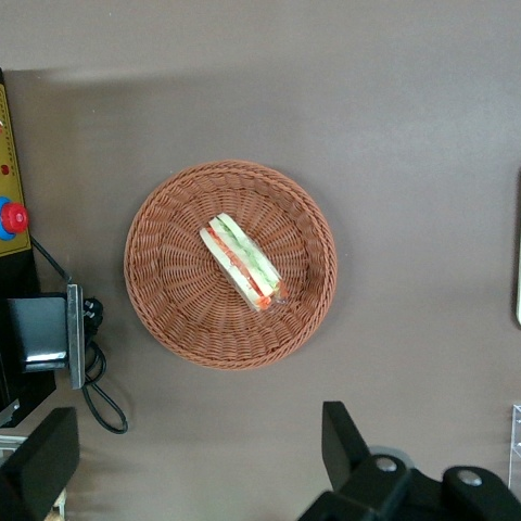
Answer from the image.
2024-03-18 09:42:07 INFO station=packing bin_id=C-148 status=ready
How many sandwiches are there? There is one sandwich.
What depth would a depth sensor at the camera report for the basket at [161, 316] (centimeters)? 61.1cm
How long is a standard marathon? About 42.2 km
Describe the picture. A wrapped sandwich lies in a round woven basket on a grey surface, with a yellow control panel and a black cable to the left and black gripper parts at the bottom.
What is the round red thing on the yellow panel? A push button
How much is the width of the basket at [161, 316] (centimeters)? 29.3cm
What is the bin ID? C-148
